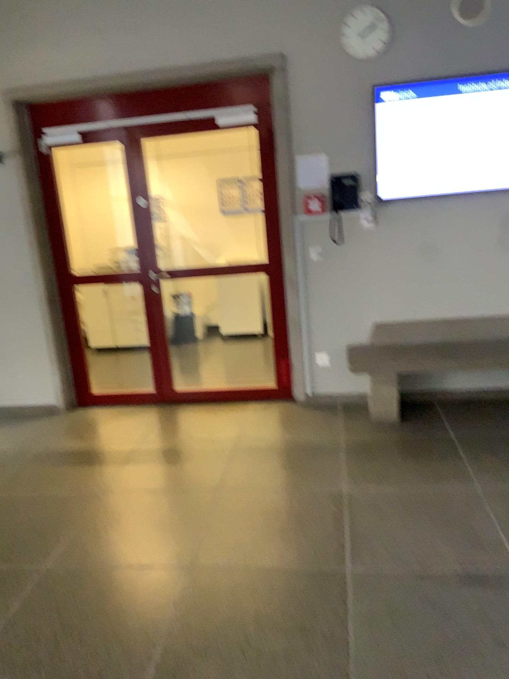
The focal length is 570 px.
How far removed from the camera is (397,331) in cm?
401

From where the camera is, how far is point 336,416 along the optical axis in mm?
4145

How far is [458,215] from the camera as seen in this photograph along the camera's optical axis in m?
3.89

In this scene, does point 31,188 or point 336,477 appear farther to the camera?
point 31,188

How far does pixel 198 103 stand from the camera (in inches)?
157

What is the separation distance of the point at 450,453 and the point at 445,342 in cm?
81

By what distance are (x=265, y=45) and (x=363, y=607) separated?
3.43 meters

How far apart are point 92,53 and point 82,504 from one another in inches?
120

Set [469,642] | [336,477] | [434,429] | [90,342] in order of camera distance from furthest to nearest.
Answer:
[90,342] → [434,429] → [336,477] → [469,642]

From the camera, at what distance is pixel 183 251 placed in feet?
14.6

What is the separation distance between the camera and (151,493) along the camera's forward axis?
3.20m

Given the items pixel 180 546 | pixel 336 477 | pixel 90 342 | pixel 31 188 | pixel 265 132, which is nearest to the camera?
pixel 180 546

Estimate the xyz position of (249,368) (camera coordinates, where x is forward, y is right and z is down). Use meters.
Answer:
(4.66, -0.03, 0.30)

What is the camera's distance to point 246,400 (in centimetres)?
451

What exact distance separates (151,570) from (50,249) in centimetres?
276

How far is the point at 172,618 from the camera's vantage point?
7.24ft

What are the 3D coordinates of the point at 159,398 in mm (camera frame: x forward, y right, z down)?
(4551, -759, 529)

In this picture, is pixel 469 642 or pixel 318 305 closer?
pixel 469 642

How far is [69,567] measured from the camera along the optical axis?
259cm

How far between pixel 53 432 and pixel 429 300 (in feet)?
9.63

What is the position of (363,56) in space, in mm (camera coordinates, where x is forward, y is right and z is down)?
(3736, 726, -1824)

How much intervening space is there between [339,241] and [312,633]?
2.67 metres
